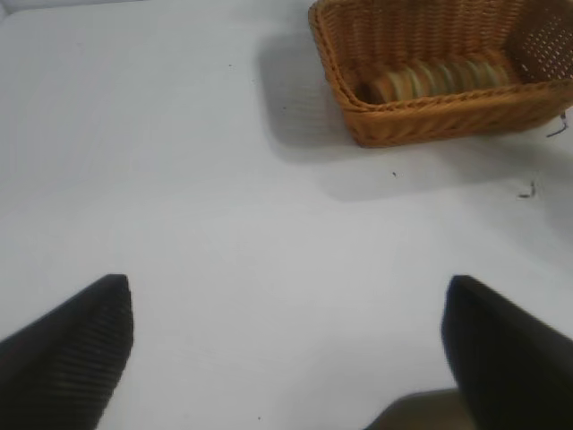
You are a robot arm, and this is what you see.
(1) In three-dimensional space, how far apart are the point at <351, 284> and the point at <295, 223>? Use millimeters. Format: JSON
Solution: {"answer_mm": 73}
(2) Looking at this photo, what's the depth of the point at <556, 69>? Use millimeters. Format: JSON
Solution: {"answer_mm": 463}
(3) In this picture, how far from the camera is the point at <351, 284>? Use millimeters. Format: JSON
Solution: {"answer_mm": 363}
